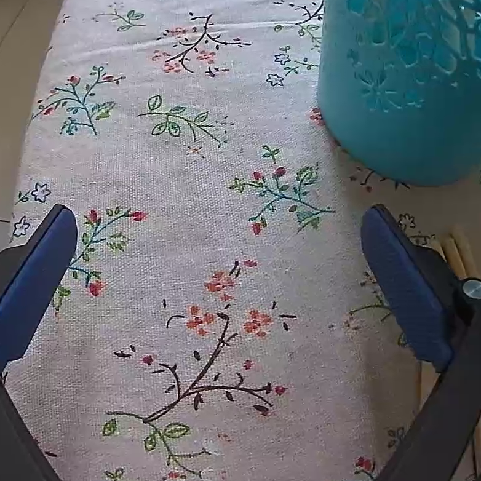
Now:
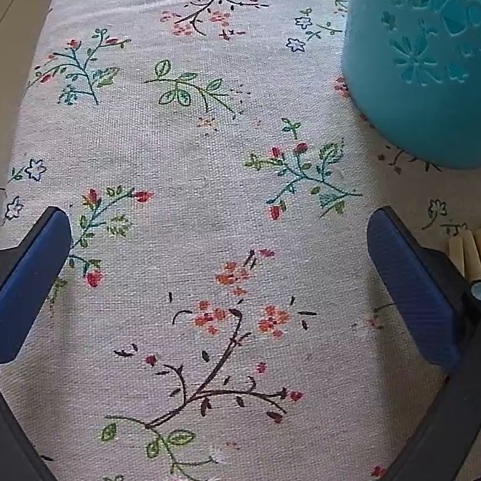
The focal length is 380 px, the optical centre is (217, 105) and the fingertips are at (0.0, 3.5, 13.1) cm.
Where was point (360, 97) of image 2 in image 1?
[332, 125]
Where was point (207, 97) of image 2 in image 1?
[195, 128]
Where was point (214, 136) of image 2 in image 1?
[202, 163]
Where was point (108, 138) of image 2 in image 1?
[106, 165]
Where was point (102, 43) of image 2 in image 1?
[99, 80]
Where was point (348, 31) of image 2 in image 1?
[321, 66]
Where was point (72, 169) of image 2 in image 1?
[74, 192]
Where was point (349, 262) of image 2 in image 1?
[325, 271]
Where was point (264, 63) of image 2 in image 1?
[247, 97]
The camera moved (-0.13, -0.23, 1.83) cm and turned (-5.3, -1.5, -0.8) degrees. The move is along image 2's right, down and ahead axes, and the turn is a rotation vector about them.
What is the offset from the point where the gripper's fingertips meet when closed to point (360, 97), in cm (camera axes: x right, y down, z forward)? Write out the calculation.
In image 1: (332, 125)
Lens distortion: too large to triangulate
Estimated depth ≈ 14.8 cm
Right of the camera ≈ 5.9 cm
Down from the camera ≈ -0.3 cm
From the fingertips = (right, down, depth) - fingertips = (5.9, -0.3, 14.8) - (0.0, 3.5, 13.1) = (5.9, -3.8, 1.7) cm
Would the fingertips close on that exact spot? no
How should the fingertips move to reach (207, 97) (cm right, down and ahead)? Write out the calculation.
In image 1: (195, 128)
Lens distortion: small
With the camera's turn undone = (195, 128) rotated by (5.3, 1.5, 0.8) degrees = (205, 93)
Shift in y = 93 - 97 = -4 px, too small to triangulate
Estimated depth ≈ 15.7 cm
Right of the camera = (x - centre x) × depth / focal length = (207 - 217) × 15.7 / 380 = -0.4 cm
Down from the camera = (y - centre y) × depth / focal length = (97 - 105) × 15.7 / 380 = -0.3 cm
From the fingertips = (right, down, depth) - fingertips = (-0.4, -0.3, 15.7) - (0.0, 3.5, 13.1) = (-0.4, -3.8, 2.6) cm
Would the fingertips close on that exact spot? no
